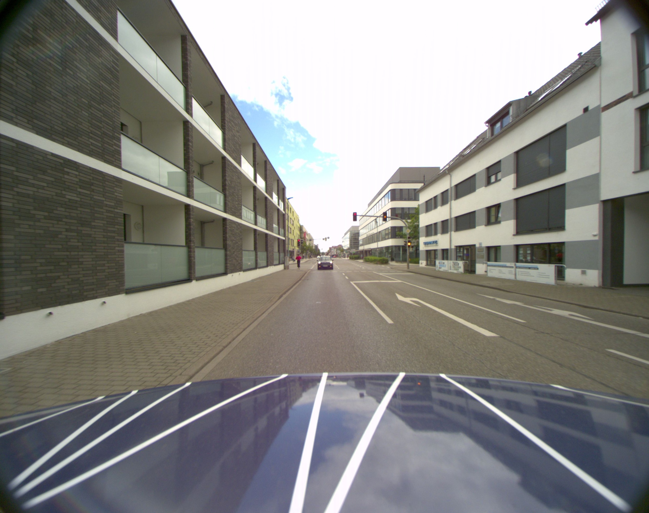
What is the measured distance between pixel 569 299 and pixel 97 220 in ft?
44.6

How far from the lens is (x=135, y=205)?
7210mm

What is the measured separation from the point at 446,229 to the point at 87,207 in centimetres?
2398

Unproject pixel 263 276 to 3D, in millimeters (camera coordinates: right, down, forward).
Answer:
(-4581, 1264, 16679)

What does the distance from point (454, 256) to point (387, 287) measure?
41.3ft

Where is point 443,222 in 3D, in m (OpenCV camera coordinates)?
(11.56, -3.57, 22.32)

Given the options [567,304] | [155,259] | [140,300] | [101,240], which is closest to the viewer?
[101,240]

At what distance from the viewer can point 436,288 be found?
10.9m

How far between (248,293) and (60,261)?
6.38 metres

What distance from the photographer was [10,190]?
3453 millimetres

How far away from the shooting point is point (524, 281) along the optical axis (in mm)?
11648

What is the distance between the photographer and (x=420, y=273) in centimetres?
1876

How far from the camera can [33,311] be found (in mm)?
3708

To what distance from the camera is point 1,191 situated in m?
3.37

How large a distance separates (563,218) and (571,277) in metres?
2.82

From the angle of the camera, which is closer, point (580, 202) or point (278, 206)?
point (580, 202)

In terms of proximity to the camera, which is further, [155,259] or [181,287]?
[181,287]

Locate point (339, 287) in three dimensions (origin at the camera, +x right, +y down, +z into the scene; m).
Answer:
(0.72, 1.47, 11.97)

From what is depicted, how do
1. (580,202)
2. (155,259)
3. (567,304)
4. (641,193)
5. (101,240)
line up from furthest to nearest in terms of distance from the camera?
(580,202), (641,193), (567,304), (155,259), (101,240)

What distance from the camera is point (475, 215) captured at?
57.3 feet

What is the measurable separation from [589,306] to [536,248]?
7032 millimetres

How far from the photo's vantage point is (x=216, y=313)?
22.0 feet
